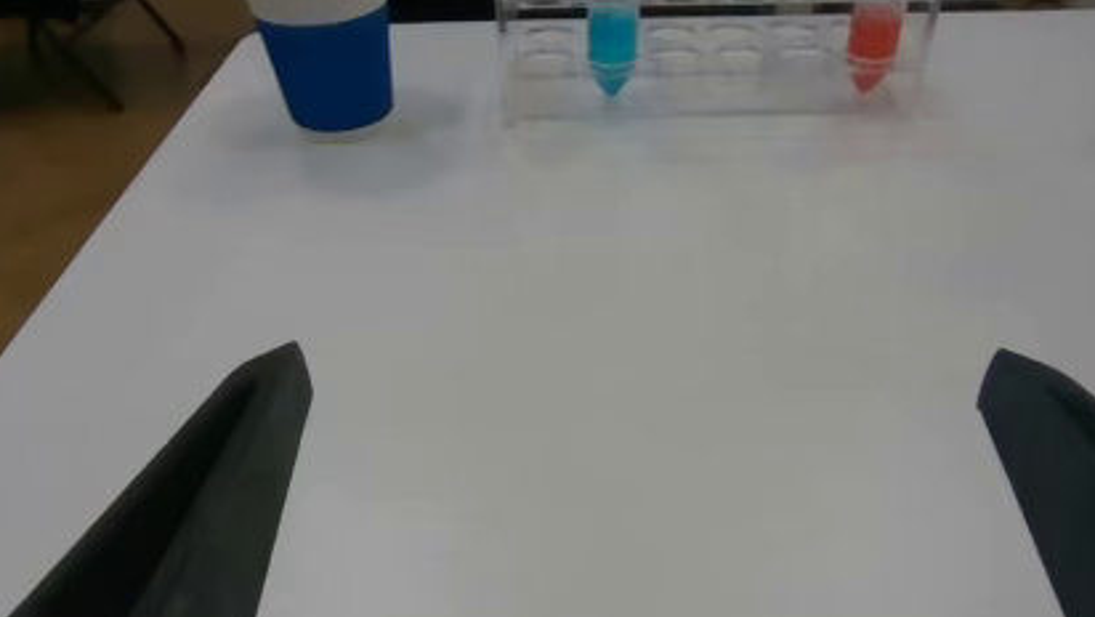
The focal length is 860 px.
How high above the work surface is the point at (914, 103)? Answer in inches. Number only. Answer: 0.0
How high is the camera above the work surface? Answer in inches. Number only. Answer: 8.9
